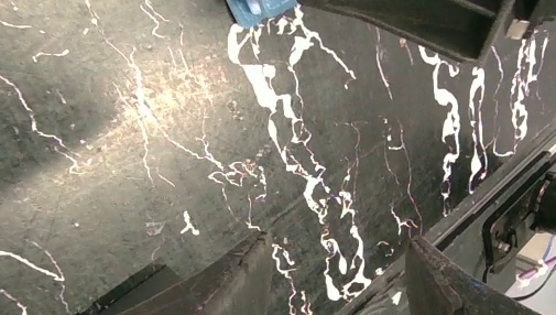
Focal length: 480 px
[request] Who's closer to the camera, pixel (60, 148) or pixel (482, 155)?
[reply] pixel (60, 148)
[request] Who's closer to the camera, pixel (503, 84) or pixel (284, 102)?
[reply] pixel (284, 102)
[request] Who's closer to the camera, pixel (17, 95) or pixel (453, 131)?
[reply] pixel (17, 95)
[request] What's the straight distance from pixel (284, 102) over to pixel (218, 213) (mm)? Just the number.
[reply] 72
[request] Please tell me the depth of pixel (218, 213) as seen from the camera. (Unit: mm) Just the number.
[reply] 267
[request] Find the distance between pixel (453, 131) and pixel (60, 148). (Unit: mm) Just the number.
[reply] 285
